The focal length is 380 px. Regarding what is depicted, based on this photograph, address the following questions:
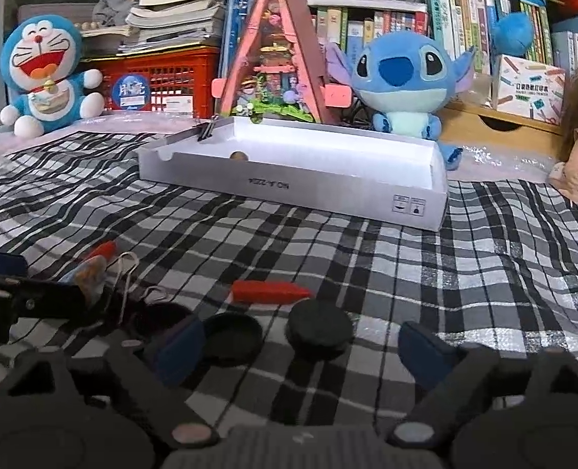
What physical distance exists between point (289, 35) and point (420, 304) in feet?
1.361

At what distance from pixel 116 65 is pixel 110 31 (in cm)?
8.0

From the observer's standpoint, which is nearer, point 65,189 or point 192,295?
point 192,295

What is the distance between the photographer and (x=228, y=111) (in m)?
0.554

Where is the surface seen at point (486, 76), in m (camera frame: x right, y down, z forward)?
(0.319, -0.259, 0.522)

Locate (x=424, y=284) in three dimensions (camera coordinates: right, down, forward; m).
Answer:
(0.087, 0.032, 0.233)

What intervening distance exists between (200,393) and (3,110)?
710 mm

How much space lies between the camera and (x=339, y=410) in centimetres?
14.7

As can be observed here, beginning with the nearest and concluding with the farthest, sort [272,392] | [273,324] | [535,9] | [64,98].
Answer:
[272,392], [273,324], [535,9], [64,98]

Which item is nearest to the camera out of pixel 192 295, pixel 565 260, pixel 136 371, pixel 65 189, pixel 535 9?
pixel 136 371

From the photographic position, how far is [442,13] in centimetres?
53.4

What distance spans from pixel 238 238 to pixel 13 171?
1.185ft

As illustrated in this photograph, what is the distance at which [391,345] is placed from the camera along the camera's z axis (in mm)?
186

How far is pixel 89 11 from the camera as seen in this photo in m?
0.703

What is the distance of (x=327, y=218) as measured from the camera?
0.310 meters

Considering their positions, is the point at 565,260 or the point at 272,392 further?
the point at 565,260

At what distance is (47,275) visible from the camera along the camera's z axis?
21.9 centimetres

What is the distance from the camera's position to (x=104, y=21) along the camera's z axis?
654 millimetres

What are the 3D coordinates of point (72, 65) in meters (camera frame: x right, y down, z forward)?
(-0.425, -0.326, 0.602)

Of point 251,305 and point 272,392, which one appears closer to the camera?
point 272,392

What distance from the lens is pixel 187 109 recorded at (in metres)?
0.661

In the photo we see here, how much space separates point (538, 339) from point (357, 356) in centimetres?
10.3

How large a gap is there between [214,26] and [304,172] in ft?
1.431
